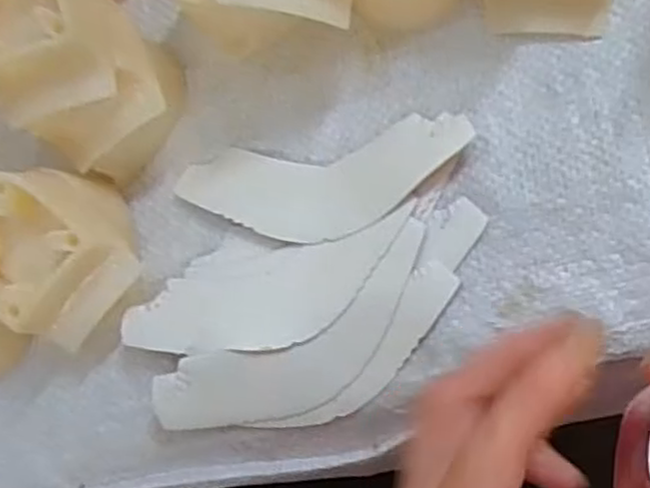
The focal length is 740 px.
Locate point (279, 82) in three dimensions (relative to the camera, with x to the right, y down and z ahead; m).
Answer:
(-0.015, -0.061, 0.315)

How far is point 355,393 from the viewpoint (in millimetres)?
269

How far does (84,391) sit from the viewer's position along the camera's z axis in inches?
12.14

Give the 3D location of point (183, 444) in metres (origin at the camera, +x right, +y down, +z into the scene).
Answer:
(-0.052, 0.077, 0.291)

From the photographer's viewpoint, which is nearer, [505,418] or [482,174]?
[505,418]

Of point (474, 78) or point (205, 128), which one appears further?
point (205, 128)

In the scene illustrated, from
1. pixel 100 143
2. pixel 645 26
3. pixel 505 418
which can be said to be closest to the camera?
pixel 505 418

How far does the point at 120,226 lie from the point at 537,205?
158 mm

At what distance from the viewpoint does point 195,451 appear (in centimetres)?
29.1

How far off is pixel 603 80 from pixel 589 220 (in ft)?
0.17

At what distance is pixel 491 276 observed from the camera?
10.28 inches

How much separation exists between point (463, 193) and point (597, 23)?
78mm

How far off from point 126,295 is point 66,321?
0.88 inches

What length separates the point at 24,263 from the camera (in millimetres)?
303

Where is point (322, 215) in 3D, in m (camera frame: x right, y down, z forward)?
(0.001, -0.010, 0.290)

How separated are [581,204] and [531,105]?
1.68 inches

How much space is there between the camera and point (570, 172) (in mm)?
260

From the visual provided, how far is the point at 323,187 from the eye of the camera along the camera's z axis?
0.29m

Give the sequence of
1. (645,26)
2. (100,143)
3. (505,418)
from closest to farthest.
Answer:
(505,418), (645,26), (100,143)

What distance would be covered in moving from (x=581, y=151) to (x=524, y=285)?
53 mm

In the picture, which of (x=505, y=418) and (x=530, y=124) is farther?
(x=530, y=124)

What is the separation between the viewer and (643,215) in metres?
0.25

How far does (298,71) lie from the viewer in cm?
31.3
